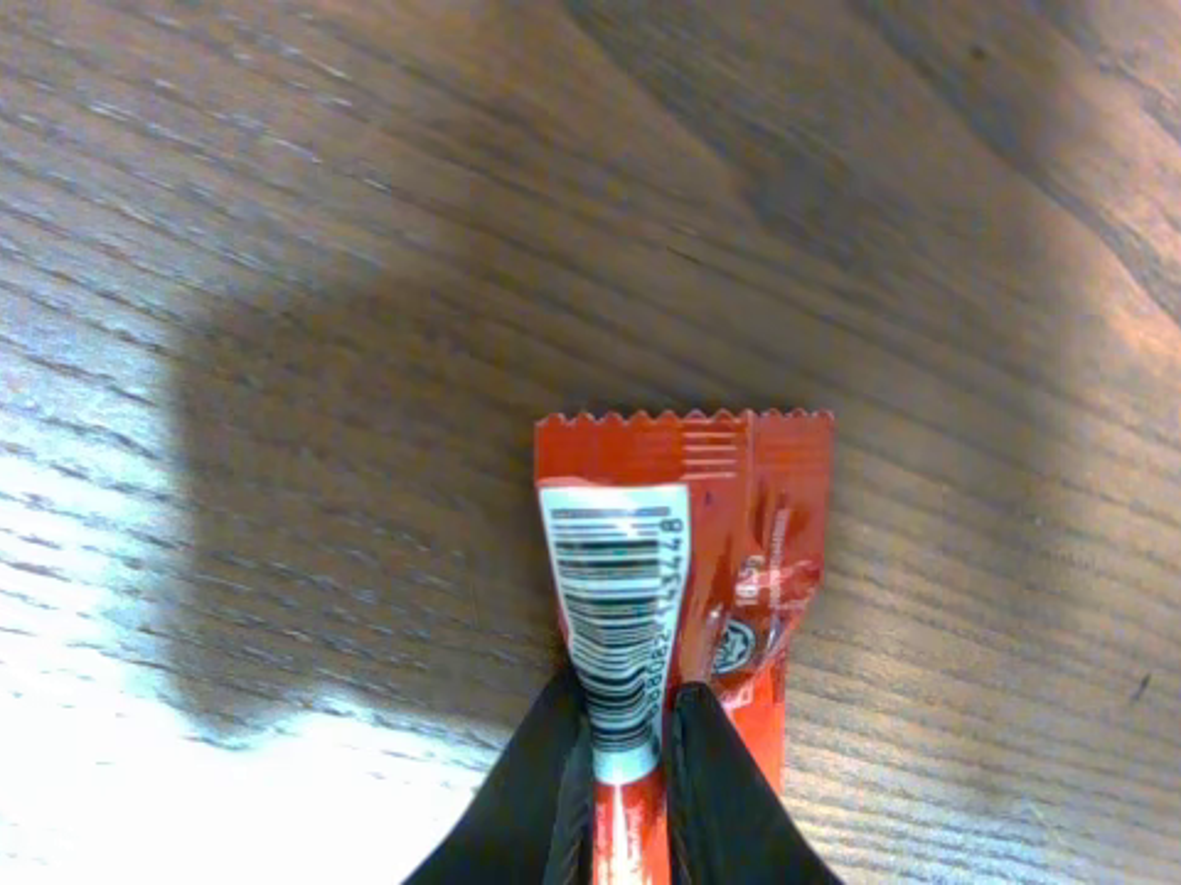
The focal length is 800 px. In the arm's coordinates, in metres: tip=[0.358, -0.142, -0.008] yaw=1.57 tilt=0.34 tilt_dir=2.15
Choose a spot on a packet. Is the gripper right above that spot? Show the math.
Packet: pixel (685, 500)
Where the gripper would land: (625, 725)
Offset right in the picture: about 0.004 m
Offset up in the picture: about 0.030 m
Picture right, in the arm's axes = (cos(yaw), sin(yaw)) = (cos(1.57), sin(1.57)) = (0.001, 1.000)
Picture up, in the arm's axes = (-sin(yaw), cos(yaw)) = (-1.000, 0.001)
Move = offset right * picture right + offset up * picture up = 0.004 * (0.001, 1.000) + 0.030 * (-1.000, 0.001) = (-0.030, 0.004) m
Goal = tip + move = (0.358, -0.142) + (-0.030, 0.004) = (0.328, -0.138) m
Length of the move = sqrt((-0.030)^2 + 0.004^2) = 0.030 m
Lined up (within 0.02 m)? 0.030 >= 0.02, so no
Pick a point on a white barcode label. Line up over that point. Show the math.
White barcode label: pixel (618, 532)
Where the gripper would land: (625, 725)
Offset right in the picture: about -0.003 m
Offset up in the picture: about 0.028 m
Picture right, in the arm's axes = (cos(yaw), sin(yaw)) = (cos(1.57), sin(1.57)) = (0.001, 1.000)
Picture up, in the arm's axes = (-sin(yaw), cos(yaw)) = (-1.000, 0.001)
Move = offset right * picture right + offset up * picture up = -0.003 * (0.001, 1.000) + 0.028 * (-1.000, 0.001) = (-0.028, -0.003) m
Goal = tip + move = (0.358, -0.142) + (-0.028, -0.003) = (0.330, -0.145) m
Length of the move = sqrt((-0.028)^2 + (-0.003)^2) = 0.028 m
Lined up to begin with (within 0.02 m)? 0.028 >= 0.02, so no
